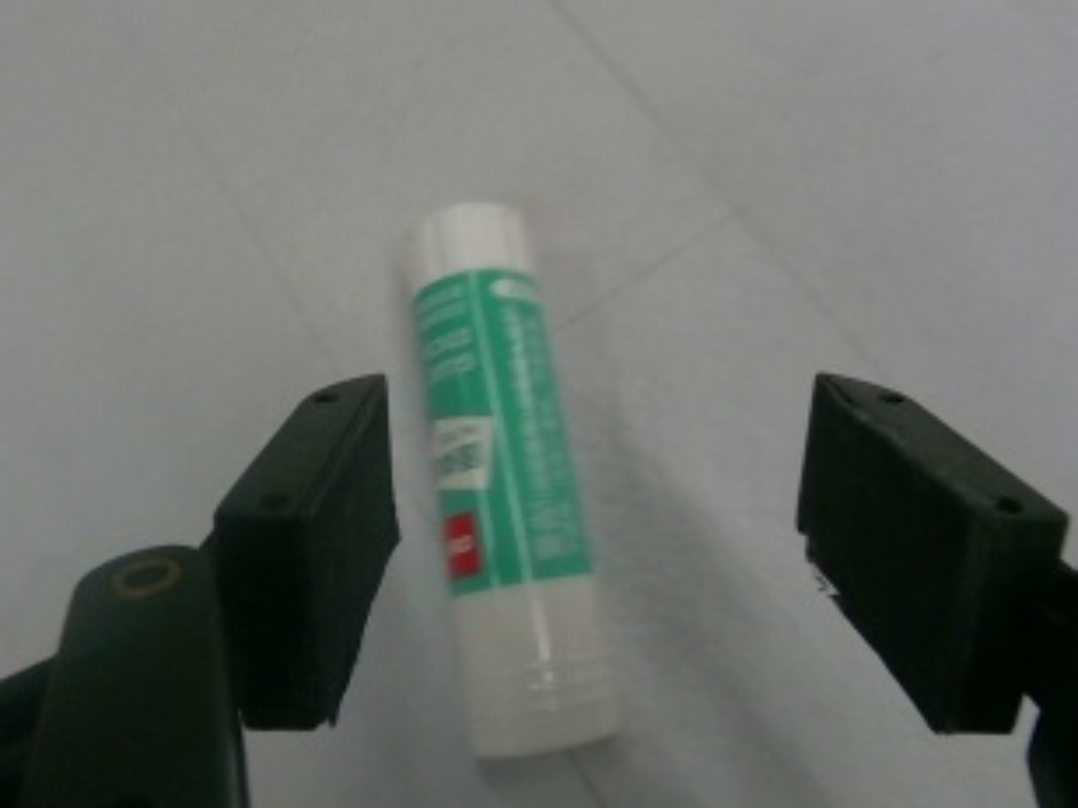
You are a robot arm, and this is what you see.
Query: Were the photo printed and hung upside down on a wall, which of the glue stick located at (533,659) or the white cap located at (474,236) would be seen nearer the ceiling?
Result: the glue stick
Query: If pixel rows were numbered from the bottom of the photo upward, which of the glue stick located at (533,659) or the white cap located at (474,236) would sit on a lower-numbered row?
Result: the glue stick
